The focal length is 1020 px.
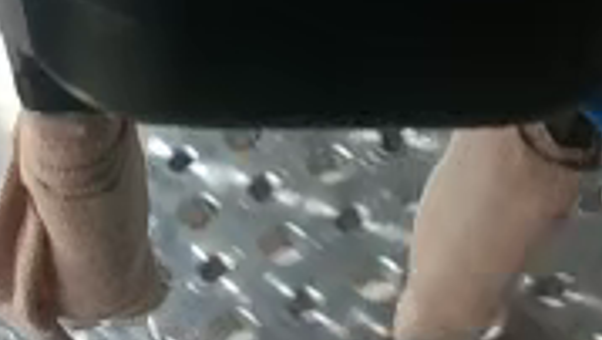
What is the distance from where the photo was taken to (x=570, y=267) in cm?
18.7

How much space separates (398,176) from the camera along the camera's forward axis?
203 mm

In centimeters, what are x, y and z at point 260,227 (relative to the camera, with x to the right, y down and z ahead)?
(-0.8, 1.1, 20.3)

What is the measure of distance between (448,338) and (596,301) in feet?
0.099

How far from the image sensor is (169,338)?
193 mm

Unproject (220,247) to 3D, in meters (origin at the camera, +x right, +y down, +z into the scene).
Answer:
(-0.016, 0.015, 0.202)

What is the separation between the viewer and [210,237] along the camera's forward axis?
0.204 m

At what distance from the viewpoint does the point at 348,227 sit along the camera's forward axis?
0.199 m

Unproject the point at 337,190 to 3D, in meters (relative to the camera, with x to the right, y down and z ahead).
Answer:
(0.007, 0.004, 0.204)

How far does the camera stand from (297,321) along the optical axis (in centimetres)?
19.1

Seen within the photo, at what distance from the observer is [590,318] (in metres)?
0.181

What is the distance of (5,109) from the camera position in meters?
0.231

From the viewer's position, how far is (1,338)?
200 mm
